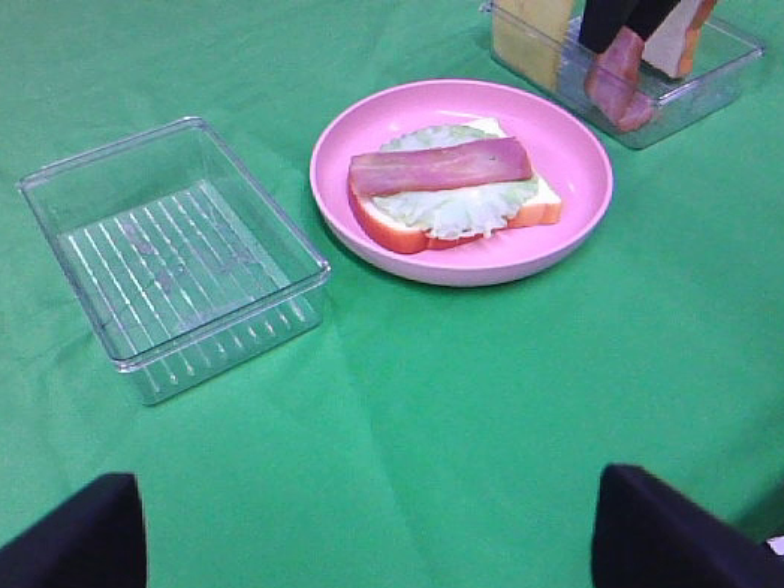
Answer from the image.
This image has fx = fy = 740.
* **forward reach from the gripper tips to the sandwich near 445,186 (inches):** 16.0
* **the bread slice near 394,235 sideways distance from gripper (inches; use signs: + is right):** +0.9
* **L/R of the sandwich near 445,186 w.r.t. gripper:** right
